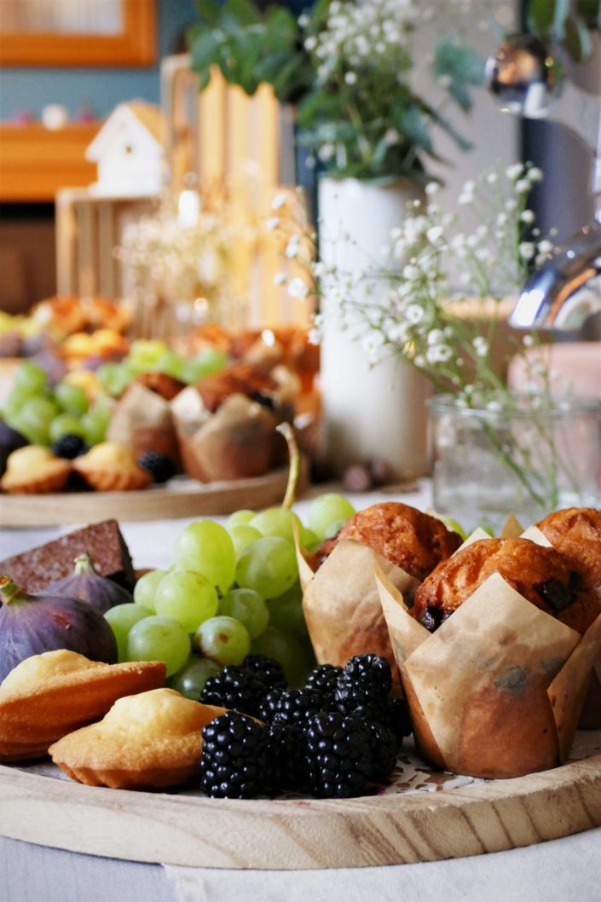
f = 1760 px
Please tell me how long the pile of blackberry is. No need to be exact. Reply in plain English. The longest measurement of the pile of blackberry is around 9 cm.
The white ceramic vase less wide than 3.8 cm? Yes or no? no
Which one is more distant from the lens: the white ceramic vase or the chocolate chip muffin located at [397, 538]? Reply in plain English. Measured from the camera, the farther of the white ceramic vase and the chocolate chip muffin located at [397, 538] is the white ceramic vase.
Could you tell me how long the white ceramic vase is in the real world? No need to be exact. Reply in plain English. Tip to tip, the white ceramic vase measures about 25 cm.
